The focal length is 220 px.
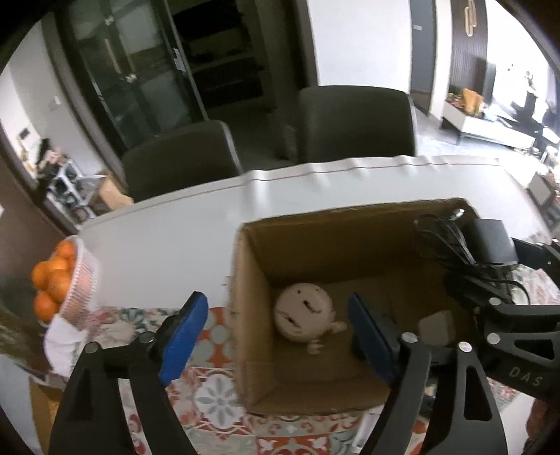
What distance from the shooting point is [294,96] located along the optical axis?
1194mm

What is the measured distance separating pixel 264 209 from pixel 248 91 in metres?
2.858

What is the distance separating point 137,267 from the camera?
37.5 cm

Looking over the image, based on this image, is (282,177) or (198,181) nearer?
(282,177)

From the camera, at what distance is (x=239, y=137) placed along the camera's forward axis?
2.011 meters

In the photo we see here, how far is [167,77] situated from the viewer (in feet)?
2.964

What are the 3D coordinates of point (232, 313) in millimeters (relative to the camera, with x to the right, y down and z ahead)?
(-31, 52, 139)

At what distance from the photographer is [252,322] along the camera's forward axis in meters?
0.170

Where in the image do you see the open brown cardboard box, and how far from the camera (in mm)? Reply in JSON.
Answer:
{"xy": [245, 266], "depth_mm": 174}

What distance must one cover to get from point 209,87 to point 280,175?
2849mm

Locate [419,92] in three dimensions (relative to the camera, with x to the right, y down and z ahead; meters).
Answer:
(2.244, -2.308, 2.263)

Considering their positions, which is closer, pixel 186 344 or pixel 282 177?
pixel 186 344

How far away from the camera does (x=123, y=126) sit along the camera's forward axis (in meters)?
1.098

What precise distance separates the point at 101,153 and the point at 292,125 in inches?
56.81

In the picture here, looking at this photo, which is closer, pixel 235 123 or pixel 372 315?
pixel 372 315

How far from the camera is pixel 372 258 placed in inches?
9.31

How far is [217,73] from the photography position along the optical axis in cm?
217.1

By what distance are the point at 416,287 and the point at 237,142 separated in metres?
2.060

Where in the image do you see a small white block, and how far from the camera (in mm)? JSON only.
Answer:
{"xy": [437, 323], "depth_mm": 185}
